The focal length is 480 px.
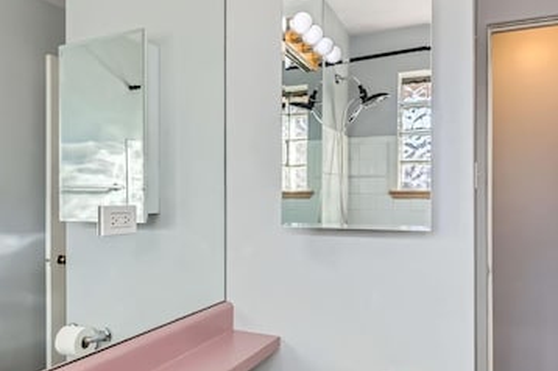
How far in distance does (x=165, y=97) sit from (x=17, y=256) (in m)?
0.80

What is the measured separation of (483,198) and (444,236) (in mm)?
1182

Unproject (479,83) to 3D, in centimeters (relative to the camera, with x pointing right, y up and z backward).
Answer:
(101, 51, -247)

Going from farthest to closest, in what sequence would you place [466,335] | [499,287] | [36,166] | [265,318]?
[499,287] → [265,318] → [466,335] → [36,166]

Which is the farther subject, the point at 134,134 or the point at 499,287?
the point at 499,287

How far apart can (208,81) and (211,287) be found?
0.72 metres

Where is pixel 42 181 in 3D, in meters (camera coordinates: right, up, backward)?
(-0.53, 0.01, -1.05)

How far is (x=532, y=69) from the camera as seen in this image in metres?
3.33

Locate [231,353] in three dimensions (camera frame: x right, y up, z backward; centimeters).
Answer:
(-15, -51, -143)

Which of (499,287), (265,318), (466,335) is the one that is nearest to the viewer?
(466,335)

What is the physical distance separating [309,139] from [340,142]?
0.10m

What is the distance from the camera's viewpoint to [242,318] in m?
1.65

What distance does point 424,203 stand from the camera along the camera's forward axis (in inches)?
54.2

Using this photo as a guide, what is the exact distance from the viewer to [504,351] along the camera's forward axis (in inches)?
130

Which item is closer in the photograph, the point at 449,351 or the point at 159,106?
the point at 449,351

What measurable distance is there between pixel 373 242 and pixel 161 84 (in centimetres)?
87

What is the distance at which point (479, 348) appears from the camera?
2.34m

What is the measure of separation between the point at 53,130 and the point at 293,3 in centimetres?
87

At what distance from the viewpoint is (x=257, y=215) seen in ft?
5.32

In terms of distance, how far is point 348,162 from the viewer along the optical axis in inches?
58.7

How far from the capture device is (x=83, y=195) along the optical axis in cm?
118

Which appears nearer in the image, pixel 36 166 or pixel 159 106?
pixel 36 166

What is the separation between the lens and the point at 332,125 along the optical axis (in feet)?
4.95
